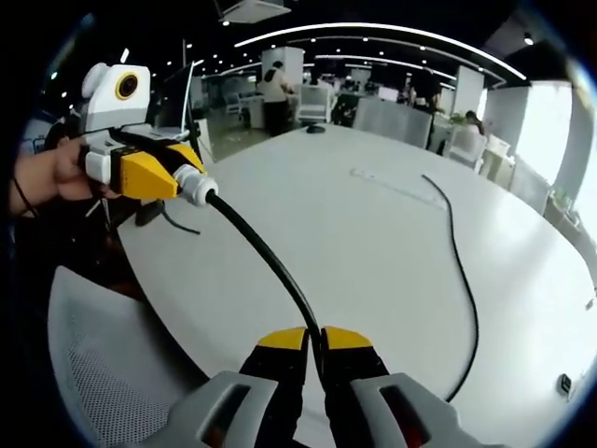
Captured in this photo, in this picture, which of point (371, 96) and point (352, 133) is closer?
point (352, 133)

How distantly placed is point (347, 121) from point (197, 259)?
8.967 ft

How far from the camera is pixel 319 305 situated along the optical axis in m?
0.260

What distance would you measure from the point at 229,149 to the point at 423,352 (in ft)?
10.595

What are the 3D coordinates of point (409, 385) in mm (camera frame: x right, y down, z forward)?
(34, 52, 44)

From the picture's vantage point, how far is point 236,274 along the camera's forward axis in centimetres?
29.4

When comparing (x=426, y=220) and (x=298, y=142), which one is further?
(x=298, y=142)

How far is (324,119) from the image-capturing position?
2410 millimetres

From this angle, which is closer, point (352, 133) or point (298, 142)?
point (298, 142)

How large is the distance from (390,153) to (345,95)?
2.180 m

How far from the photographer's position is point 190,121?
0.552m

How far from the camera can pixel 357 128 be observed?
101.8 cm

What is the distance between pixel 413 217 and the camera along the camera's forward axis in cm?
41.3

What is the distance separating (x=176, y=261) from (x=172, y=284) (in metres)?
0.050

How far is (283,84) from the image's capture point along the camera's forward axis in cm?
275.9

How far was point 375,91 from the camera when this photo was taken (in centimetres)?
265.4

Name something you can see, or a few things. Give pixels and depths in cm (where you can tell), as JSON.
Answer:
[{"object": "gland", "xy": [192, 185], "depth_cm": 10.1}, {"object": "cable", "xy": [265, 257]}]

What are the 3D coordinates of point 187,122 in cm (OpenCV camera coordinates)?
(-44.0, -40.0, 54.7)
